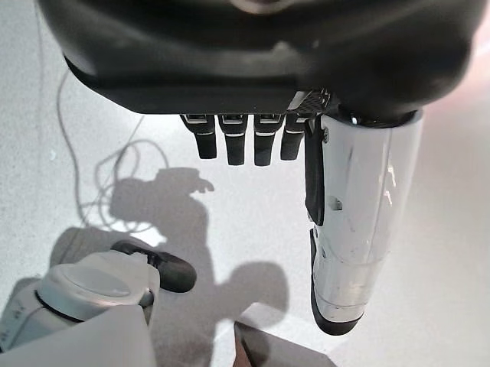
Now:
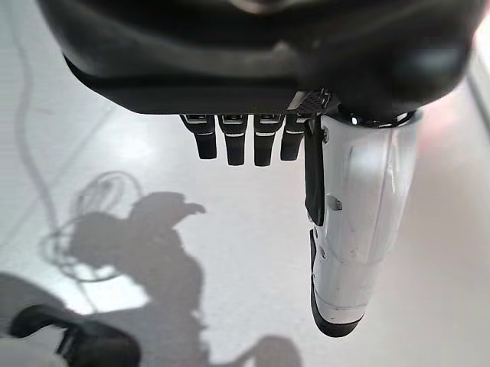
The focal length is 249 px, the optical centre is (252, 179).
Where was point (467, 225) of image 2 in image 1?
out of view
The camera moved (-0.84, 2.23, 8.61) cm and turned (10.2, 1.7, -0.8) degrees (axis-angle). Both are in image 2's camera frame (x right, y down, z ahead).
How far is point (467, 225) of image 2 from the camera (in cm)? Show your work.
Same point in image 1: out of view, so can't triangulate
Depth by eye ~ 94.5 cm
